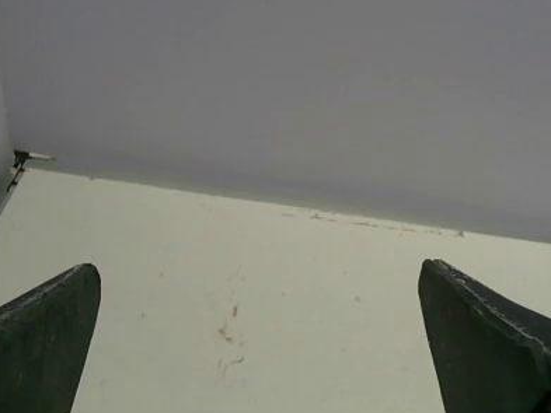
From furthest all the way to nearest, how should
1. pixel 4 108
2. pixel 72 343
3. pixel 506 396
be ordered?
pixel 4 108 → pixel 72 343 → pixel 506 396

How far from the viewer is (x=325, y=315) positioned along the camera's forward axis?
2.242 ft

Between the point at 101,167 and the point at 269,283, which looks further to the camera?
the point at 101,167

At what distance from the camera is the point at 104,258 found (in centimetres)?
68.7

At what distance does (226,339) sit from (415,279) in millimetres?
285

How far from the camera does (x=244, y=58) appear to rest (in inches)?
27.98

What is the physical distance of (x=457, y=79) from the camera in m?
0.72

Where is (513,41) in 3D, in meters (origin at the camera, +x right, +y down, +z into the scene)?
(0.307, -0.213, 0.684)

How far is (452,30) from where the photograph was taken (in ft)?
2.22

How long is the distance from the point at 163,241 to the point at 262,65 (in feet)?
0.88

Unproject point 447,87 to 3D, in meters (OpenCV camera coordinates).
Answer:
(0.235, -0.163, 0.732)

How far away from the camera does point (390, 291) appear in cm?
73.2

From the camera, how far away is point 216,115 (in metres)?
0.77

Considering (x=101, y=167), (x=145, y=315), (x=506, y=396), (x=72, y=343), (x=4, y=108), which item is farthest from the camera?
(x=101, y=167)

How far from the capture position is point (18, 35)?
70.0cm

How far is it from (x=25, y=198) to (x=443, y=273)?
71.4 centimetres

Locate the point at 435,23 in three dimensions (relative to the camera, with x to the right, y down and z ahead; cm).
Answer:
(20.1, -23.1, 67.0)

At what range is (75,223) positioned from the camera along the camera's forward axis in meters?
0.72

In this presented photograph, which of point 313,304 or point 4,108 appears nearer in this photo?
point 313,304

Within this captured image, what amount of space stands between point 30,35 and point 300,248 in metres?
0.45

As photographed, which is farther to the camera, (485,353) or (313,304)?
(313,304)

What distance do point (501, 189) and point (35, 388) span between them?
2.771 ft

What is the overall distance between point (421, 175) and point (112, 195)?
45.7 cm
